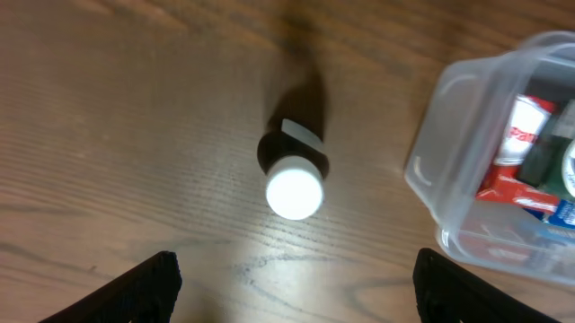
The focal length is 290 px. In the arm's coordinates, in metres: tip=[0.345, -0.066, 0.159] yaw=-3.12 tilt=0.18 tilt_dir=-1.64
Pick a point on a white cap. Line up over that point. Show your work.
White cap: at (294, 189)
Where the gripper would land: (286, 197)
Gap right in the image ≈ 0.004 m
Gap up in the image ≈ 0.004 m
Image right, in the arm's axes = (cos(yaw), sin(yaw)) = (cos(-3.12), sin(-3.12)) = (-1.000, -0.022)
Image up, in the arm's axes = (-sin(yaw), cos(yaw)) = (0.022, -1.000)
Move = gap right × image right + gap up × image up = 0.004 × (-1.000, -0.022) + 0.004 × (0.022, -1.000) = (-0.004, -0.004) m
Target = tip + move = (0.345, -0.066) + (-0.004, -0.004) = (0.341, -0.070) m
Distance to move = √((-0.004)² + (-0.004)²) = 0.006 m
Already lined up (within 0.02 m)? 0.006 < 0.02, so yes
